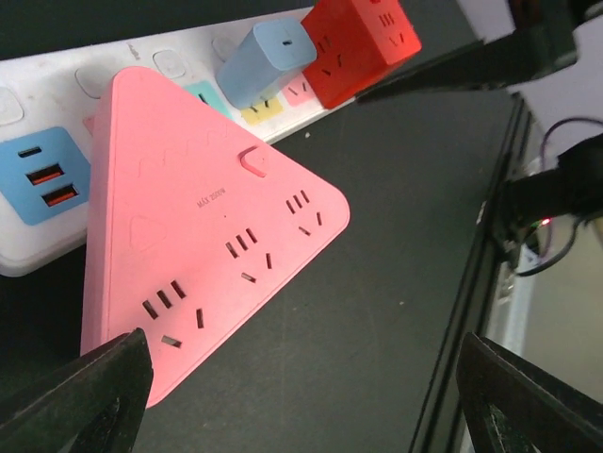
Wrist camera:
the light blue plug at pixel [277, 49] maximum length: 5.9cm
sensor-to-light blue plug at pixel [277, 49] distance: 19.3cm
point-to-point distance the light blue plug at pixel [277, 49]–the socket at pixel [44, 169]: 12.3cm
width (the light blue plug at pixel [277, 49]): 2.7cm
